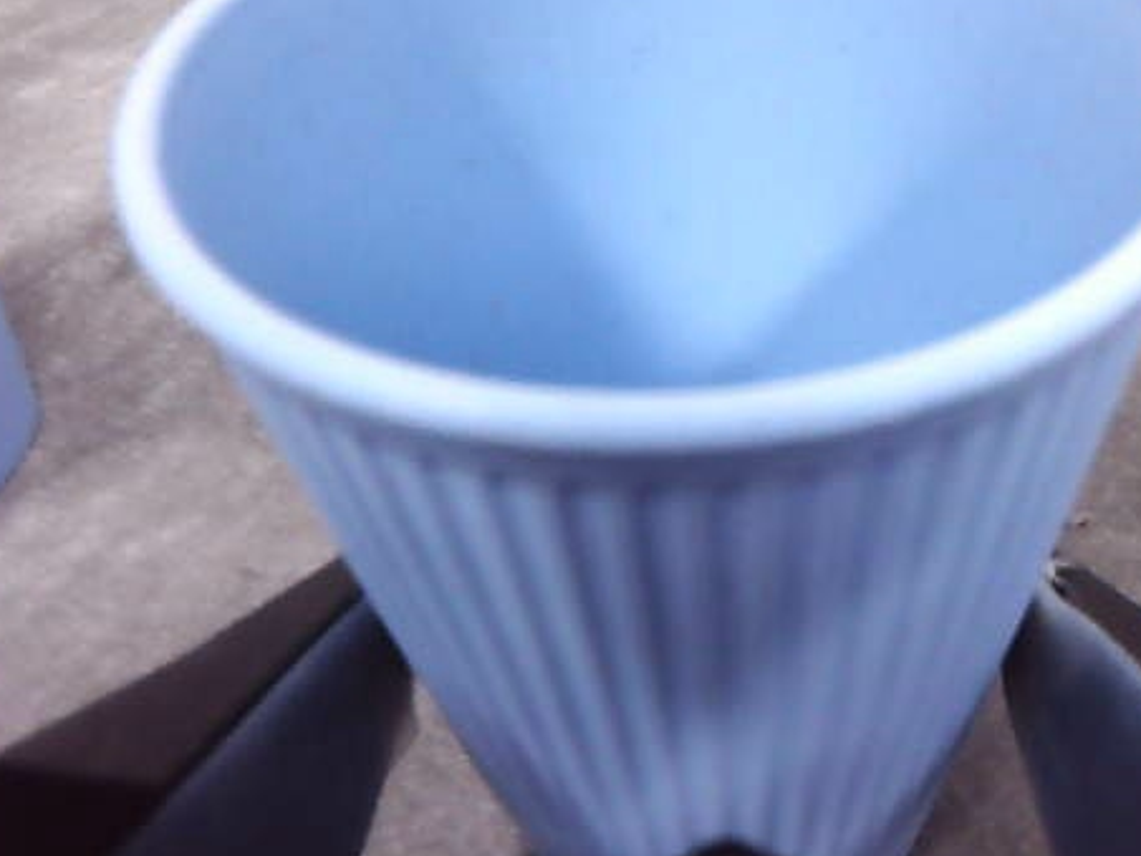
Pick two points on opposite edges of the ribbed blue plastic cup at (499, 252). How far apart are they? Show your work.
True size ≈ 7.8 cm
Endpoints: (131, 77), (1063, 520)
Size in pixels = √((1063 - 131)² + (520 - 77)²) = 1032 px
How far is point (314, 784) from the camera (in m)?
0.106
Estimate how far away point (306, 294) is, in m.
0.100
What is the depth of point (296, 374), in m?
0.065
